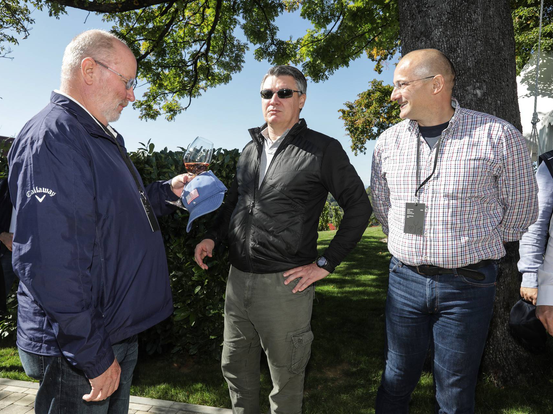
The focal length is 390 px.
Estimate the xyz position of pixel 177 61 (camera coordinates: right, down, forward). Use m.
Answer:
(-2.60, -3.84, 10.39)

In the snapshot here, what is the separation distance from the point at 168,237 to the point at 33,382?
2026mm

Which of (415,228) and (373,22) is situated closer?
(415,228)

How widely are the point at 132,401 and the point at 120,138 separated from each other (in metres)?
2.63

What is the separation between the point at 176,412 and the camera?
3.39m

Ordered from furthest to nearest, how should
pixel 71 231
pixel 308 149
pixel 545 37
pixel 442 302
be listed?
pixel 545 37
pixel 308 149
pixel 442 302
pixel 71 231

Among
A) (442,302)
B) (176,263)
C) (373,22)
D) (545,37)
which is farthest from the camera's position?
(545,37)

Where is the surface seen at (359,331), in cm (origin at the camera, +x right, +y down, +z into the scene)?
(112, 169, 534)

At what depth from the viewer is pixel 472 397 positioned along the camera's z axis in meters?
2.29

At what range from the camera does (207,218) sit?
12.9ft

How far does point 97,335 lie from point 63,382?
320 millimetres

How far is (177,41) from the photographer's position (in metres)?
10.7

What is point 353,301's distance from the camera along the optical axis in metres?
6.79

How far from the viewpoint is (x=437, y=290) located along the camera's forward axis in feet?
7.22

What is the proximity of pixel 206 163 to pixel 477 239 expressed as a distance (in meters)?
1.60

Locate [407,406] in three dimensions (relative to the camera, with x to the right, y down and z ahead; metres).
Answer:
(0.84, 1.28, 2.53)

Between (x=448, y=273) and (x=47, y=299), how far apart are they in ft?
6.39

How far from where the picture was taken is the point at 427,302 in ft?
7.35

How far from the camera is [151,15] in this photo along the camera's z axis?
9533mm

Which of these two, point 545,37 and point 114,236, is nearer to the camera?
point 114,236

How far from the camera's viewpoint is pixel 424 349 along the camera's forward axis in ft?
7.90

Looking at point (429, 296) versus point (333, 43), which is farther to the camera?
point (333, 43)

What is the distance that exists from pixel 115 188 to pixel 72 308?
21.0 inches
